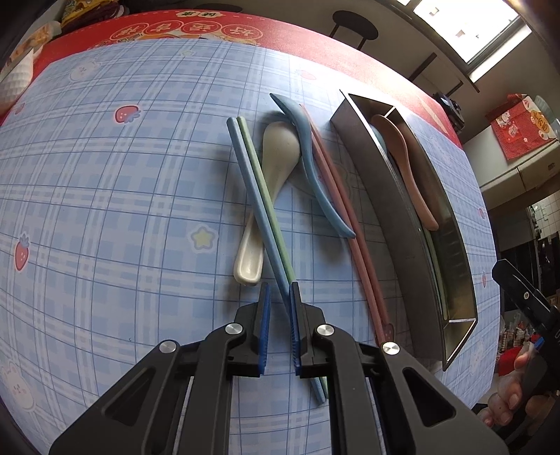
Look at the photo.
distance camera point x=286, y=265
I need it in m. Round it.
0.13
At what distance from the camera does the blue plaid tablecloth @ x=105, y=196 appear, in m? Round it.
0.12
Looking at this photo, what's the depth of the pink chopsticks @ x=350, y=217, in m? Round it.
0.17
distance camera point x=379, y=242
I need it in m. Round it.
0.18
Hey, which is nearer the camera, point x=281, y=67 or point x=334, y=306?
point x=334, y=306
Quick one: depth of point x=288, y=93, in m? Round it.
0.20
